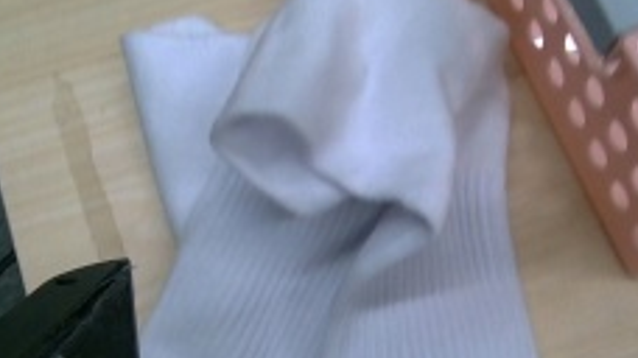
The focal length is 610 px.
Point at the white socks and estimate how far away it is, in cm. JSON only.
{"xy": [351, 269], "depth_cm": 21.0}
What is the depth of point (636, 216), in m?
0.185
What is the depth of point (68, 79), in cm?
22.4
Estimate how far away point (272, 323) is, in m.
0.208
